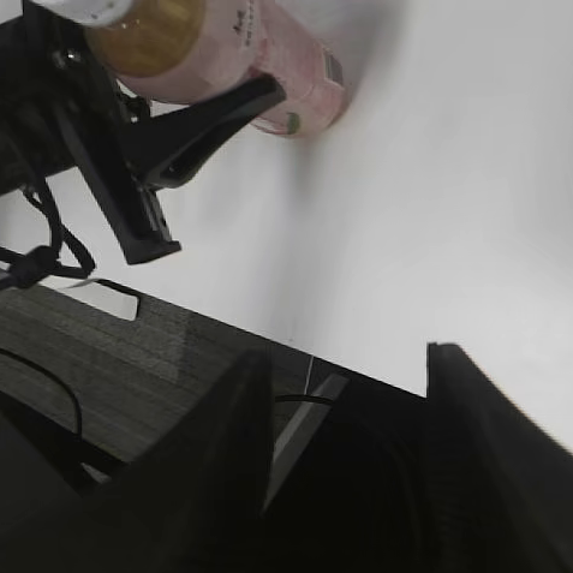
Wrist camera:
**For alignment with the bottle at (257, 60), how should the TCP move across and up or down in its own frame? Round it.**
4 centimeters to the left, then 5 centimeters up

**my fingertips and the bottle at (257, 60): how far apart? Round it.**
about 19 centimeters

